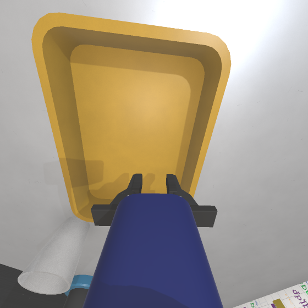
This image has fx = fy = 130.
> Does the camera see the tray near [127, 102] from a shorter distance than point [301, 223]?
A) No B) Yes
B
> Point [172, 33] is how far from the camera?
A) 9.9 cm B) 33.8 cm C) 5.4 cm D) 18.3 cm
A
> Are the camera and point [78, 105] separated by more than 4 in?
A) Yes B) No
A
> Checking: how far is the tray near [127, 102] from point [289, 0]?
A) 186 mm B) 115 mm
A
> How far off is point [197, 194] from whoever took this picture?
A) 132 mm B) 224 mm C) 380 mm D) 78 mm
B
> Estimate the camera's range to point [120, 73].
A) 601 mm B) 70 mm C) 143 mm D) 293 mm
C
